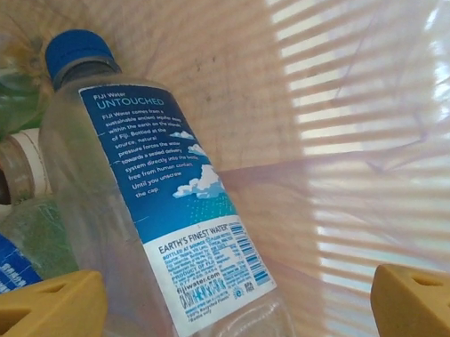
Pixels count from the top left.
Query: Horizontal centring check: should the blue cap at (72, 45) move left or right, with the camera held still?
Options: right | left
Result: right
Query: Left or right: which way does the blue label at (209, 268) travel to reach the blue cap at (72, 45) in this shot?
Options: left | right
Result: left
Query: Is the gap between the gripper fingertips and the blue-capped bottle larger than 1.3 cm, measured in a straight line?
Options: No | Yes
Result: Yes
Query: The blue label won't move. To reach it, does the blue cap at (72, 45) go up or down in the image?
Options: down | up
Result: down
